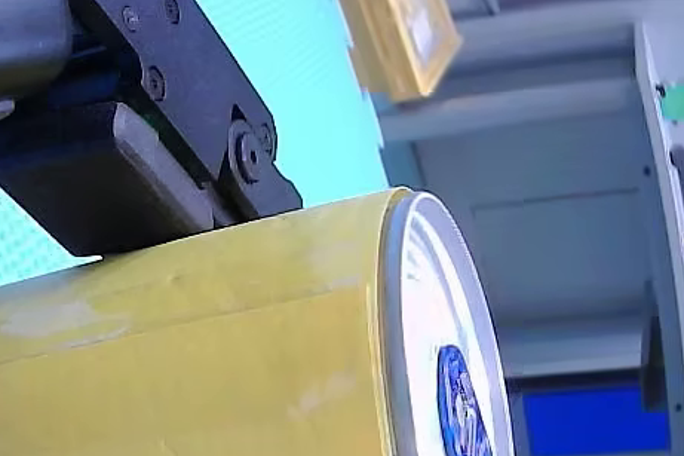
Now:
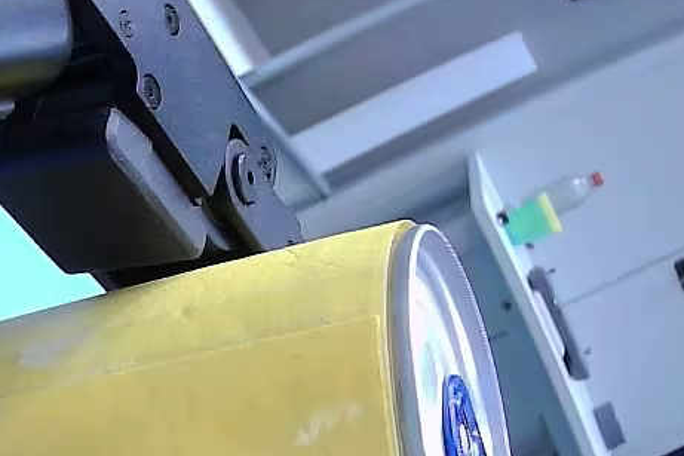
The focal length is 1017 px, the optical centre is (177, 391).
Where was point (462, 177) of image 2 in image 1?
[629, 38]
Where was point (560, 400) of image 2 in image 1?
[674, 274]
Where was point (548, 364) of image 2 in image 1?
[671, 236]
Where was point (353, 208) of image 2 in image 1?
[518, 32]
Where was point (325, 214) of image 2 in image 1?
[490, 30]
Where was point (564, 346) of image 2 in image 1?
out of view
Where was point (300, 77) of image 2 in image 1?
out of view
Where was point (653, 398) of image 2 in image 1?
out of view
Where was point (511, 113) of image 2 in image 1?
out of view
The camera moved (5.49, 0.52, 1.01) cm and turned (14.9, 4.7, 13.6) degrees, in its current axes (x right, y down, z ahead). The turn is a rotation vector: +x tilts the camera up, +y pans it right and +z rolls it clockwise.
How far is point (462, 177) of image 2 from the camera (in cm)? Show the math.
Match in image 1: (629, 38)
Lens distortion: too large to triangulate
Depth: about 207.2 cm
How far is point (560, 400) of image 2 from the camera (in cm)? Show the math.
Match in image 1: (674, 274)
Lens distortion: too large to triangulate
Depth: about 148.9 cm
